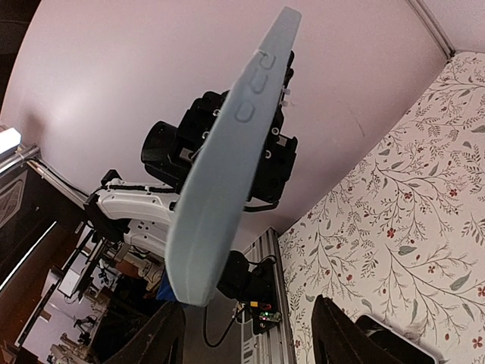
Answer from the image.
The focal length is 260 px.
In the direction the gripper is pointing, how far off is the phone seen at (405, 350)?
0.054 meters
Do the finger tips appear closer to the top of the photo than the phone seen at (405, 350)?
yes
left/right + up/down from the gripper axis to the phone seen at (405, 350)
right 0.197 meters; down 0.198 meters
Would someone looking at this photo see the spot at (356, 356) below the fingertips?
yes
